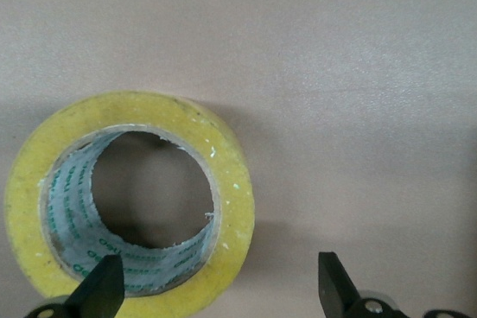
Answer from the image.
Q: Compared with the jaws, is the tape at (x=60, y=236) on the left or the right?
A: left
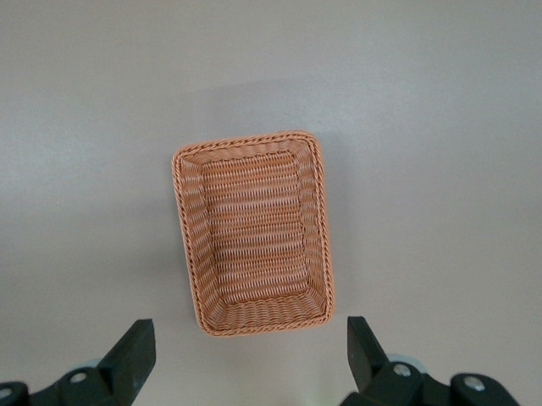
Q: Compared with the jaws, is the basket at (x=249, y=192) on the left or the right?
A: left
